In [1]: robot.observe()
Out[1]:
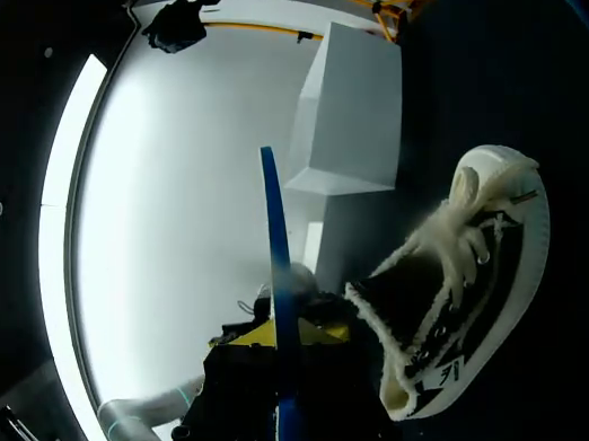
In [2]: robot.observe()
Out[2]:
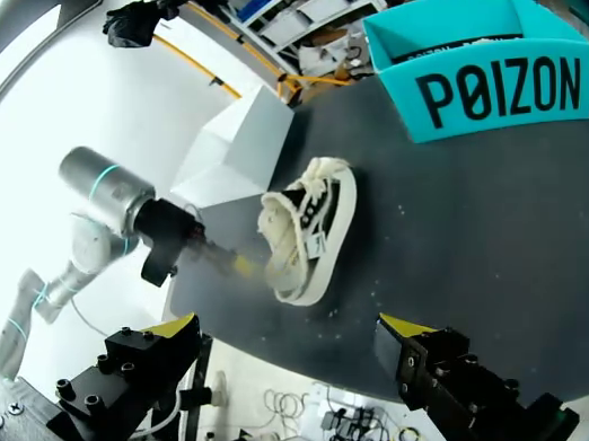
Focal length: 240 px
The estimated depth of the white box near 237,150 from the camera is 53.0 cm.
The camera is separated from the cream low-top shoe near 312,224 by 34.4 cm.
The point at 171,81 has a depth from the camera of 154.5 cm.
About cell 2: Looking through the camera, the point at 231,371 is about 138.2 cm away.
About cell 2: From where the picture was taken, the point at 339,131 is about 50.8 cm away.
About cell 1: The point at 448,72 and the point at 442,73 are 1.3 cm apart.
